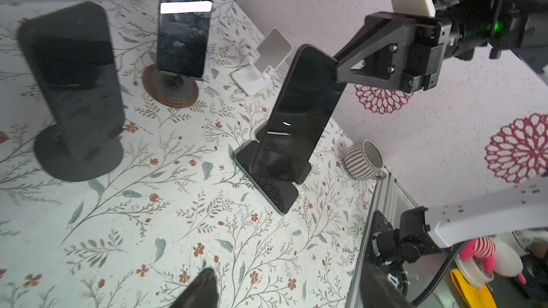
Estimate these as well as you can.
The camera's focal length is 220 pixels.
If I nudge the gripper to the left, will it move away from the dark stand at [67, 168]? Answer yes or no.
No.

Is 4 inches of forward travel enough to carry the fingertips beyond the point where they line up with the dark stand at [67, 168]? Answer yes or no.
No.

